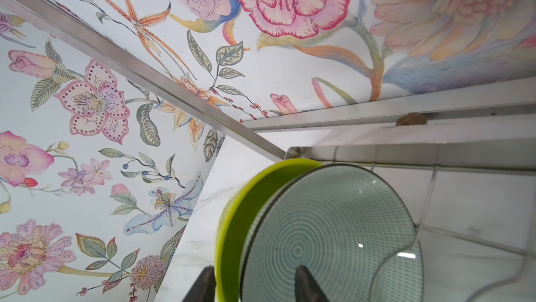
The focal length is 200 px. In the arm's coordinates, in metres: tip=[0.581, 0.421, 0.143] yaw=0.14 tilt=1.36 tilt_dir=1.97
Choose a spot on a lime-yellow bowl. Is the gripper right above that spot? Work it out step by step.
Lime-yellow bowl: at (242, 209)
Going straight down, the gripper lands at: (249, 277)
Gap right in the picture ~ 0.001 m
Gap up in the picture ~ 0.031 m
Picture right, in the arm's axes = (cos(yaw), sin(yaw)) = (cos(0.14), sin(0.14)) = (0.990, 0.140)
Picture up, in the arm's axes = (-sin(yaw), cos(yaw)) = (-0.140, 0.990)
Move = gap right * picture right + gap up * picture up = 0.001 * (0.990, 0.140) + 0.031 * (-0.140, 0.990) = (-0.003, 0.031) m
New position = tip + move = (0.581, 0.421) + (-0.003, 0.031) = (0.578, 0.452) m
Length of the move = sqrt((-0.003)**2 + 0.031**2) = 0.031 m
Lined up (within 0.02 m)? 0.031 >= 0.02, so no
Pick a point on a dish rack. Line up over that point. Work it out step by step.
Dish rack: at (475, 256)
Going straight down, the gripper lands at: (249, 277)
Gap right in the picture ~ 0.070 m
Gap up in the picture ~ 0.017 m
Picture right, in the arm's axes = (cos(yaw), sin(yaw)) = (cos(0.14), sin(0.14)) = (0.990, 0.140)
Picture up, in the arm's axes = (-sin(yaw), cos(yaw)) = (-0.140, 0.990)
Move = gap right * picture right + gap up * picture up = 0.070 * (0.990, 0.140) + 0.017 * (-0.140, 0.990) = (0.067, 0.027) m
New position = tip + move = (0.581, 0.421) + (0.067, 0.027) = (0.648, 0.448) m
Length of the move = sqrt(0.067**2 + 0.027**2) = 0.072 m
Already lined up (within 0.02 m)? 0.072 >= 0.02, so no
